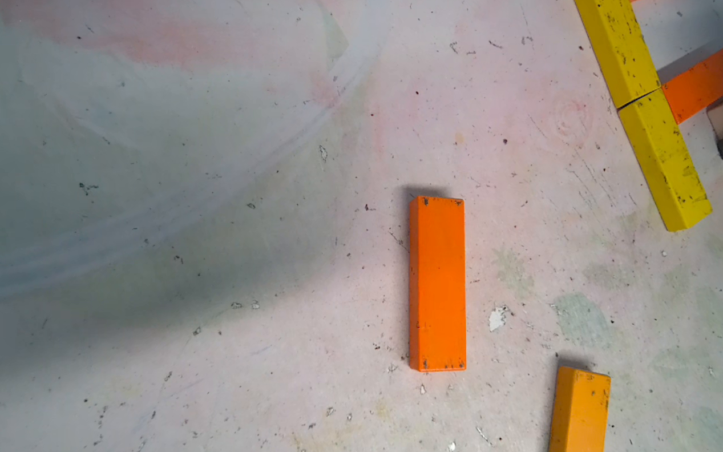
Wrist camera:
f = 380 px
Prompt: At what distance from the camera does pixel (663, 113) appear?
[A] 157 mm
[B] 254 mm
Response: [B] 254 mm

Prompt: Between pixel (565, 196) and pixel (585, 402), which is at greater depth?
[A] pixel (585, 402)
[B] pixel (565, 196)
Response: [B] pixel (565, 196)

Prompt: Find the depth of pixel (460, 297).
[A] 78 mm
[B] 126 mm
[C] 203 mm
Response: [C] 203 mm

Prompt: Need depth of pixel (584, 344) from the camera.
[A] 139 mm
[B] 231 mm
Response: [B] 231 mm

